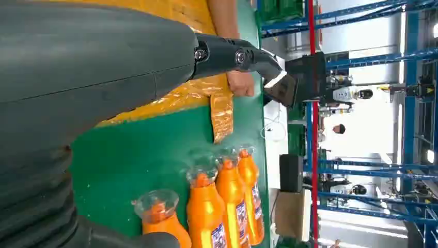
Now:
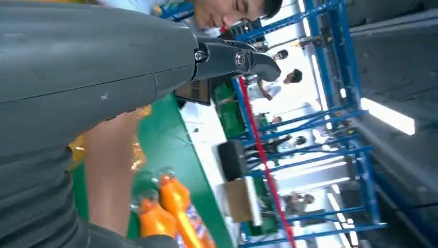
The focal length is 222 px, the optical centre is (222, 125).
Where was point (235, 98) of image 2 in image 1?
[303, 122]
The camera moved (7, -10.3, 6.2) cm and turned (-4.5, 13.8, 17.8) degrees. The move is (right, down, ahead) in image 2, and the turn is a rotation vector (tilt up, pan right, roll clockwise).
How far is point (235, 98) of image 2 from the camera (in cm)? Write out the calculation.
Same point in image 1: (303, 122)
Lens distortion: small
Corrected for the turn = (303, 122) rotated by (4.5, -13.8, -17.8) degrees = (240, 90)
Parallax in y = 90 - 98 = -8 px, too small to triangulate
Estimated depth ≈ 246.0 cm
